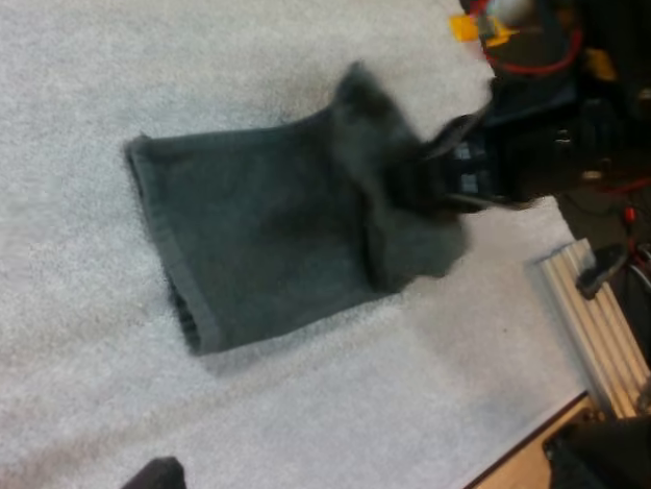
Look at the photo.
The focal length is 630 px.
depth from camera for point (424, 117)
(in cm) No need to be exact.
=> 54cm or so.
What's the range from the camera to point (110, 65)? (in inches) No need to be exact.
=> That's 15in.
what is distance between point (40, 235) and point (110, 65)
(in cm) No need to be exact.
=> I'd say 11cm.
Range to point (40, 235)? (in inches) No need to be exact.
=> Maybe 13in.
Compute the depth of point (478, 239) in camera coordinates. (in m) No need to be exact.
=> That's 0.55m.
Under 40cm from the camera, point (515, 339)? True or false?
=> false
